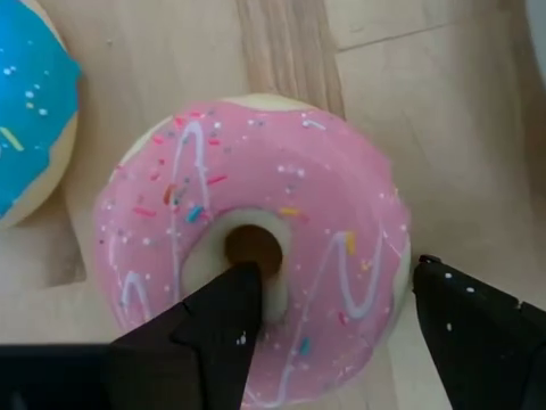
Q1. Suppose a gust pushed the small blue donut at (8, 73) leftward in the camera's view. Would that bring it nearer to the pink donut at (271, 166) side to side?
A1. No.

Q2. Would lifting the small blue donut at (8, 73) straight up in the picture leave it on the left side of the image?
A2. Yes.

